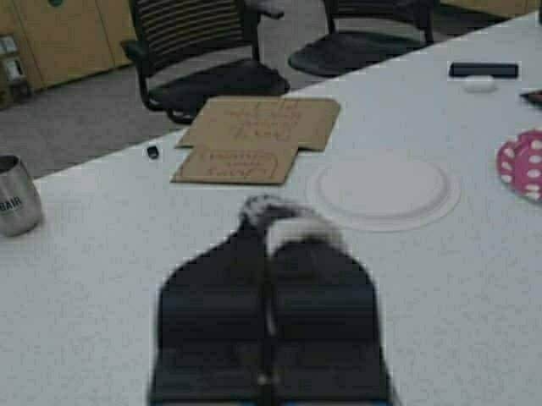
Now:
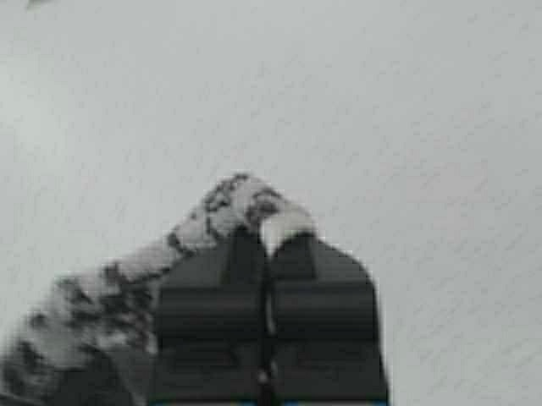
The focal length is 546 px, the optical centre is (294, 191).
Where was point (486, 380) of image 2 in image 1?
out of view
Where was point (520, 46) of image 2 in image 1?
out of view
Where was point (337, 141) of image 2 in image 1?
out of view
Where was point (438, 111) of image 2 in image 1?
out of view
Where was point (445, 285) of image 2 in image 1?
out of view
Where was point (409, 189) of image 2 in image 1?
out of view
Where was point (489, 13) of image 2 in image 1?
out of view
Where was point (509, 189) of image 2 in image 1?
out of view
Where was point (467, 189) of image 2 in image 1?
out of view
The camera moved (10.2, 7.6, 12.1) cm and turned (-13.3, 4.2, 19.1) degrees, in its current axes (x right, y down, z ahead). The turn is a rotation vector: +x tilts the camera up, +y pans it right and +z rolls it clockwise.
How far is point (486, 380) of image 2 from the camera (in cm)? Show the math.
In image 1: out of view, so can't triangulate
Estimated depth ≈ 25.0 cm
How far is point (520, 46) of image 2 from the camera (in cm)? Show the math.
In image 1: out of view, so can't triangulate
Estimated depth ≈ 36.3 cm
